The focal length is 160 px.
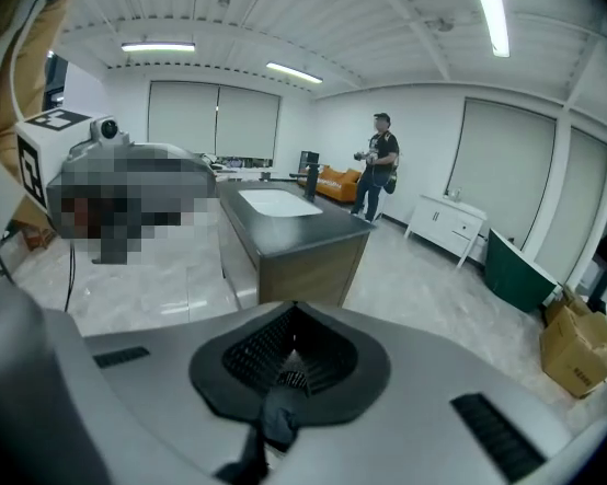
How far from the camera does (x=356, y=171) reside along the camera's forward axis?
360.8 centimetres

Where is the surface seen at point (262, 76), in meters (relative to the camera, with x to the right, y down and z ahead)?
(-1.041, -4.307, 3.014)

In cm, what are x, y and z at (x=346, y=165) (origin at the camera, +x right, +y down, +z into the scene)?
(111.8, -193.0, 388.6)

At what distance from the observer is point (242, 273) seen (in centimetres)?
58.8

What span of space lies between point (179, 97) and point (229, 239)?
4.88 meters

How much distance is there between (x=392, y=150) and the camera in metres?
1.96

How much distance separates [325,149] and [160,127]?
4578 millimetres

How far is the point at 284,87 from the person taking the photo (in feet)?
11.68

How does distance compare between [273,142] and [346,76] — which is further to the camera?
[273,142]

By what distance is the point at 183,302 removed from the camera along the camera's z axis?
982 millimetres

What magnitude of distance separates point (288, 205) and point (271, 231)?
280 millimetres

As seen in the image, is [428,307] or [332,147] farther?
[332,147]

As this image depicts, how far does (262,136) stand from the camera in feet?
13.87

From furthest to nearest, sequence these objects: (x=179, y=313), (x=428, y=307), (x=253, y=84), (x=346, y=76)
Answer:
(x=253, y=84) > (x=346, y=76) > (x=428, y=307) > (x=179, y=313)

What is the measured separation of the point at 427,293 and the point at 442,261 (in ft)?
3.29

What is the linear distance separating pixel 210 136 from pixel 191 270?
412.6 centimetres

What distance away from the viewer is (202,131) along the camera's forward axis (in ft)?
11.06

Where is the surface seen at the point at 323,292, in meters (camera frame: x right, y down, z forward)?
(0.083, 0.207, 0.674)

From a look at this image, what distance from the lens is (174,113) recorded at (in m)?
2.76

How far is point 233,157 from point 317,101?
10.334ft

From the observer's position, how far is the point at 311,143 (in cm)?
478.9

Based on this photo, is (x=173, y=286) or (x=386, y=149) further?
(x=386, y=149)

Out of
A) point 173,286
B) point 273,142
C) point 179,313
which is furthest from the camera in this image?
point 273,142
